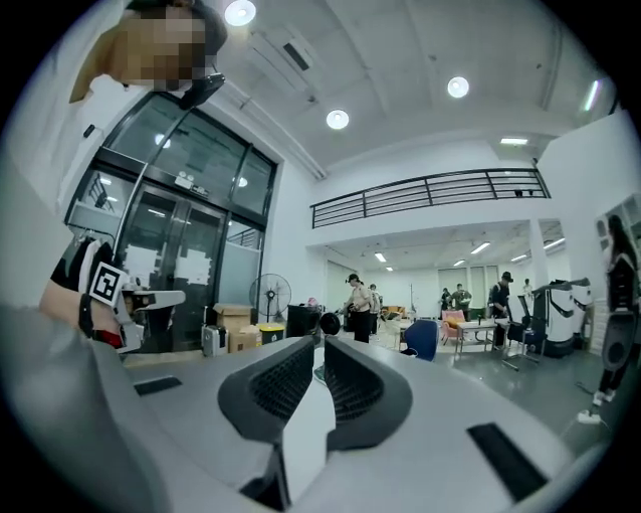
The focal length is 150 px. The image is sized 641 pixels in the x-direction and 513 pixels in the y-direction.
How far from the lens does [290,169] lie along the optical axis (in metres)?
3.678

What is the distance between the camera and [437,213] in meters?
2.500

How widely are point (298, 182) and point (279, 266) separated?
2.369 meters

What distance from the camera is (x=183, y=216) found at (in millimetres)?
1881

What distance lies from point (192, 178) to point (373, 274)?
693.5cm

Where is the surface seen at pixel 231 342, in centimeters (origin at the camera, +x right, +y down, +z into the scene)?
(-120.9, 115.9, 171.3)

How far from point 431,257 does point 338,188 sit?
3.897m

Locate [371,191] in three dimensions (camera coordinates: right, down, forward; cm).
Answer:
(124.1, -159.6, 346.6)

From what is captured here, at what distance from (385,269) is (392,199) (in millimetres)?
3638

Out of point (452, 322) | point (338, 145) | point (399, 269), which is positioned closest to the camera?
point (452, 322)

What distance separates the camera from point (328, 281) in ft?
16.358

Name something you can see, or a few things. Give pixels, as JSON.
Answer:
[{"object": "hall", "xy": [358, 307]}]

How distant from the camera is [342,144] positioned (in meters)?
4.078

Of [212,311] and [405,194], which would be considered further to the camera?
[405,194]

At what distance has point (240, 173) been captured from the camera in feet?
9.206

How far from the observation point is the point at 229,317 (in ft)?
6.596

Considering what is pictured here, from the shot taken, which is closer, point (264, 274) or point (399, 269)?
point (264, 274)

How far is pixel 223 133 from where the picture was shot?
8.017ft
